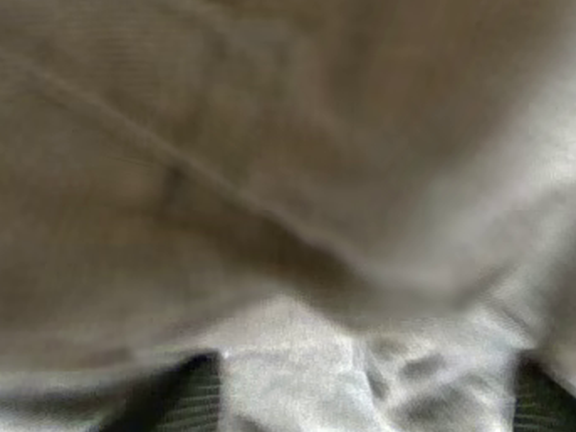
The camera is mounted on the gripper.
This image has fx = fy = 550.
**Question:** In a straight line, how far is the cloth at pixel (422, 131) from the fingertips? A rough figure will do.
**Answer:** 5 centimeters.

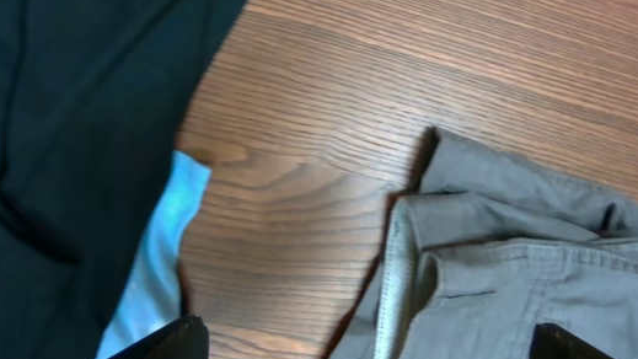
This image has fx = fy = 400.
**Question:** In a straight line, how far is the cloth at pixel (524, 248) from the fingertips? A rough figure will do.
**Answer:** 21 centimeters.

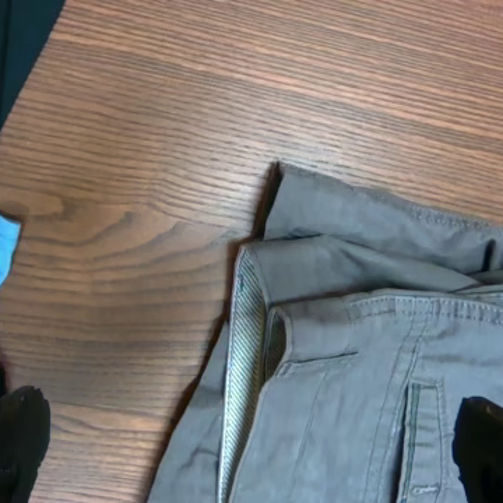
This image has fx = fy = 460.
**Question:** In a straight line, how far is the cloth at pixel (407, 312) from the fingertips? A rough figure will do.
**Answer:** 19 centimeters.

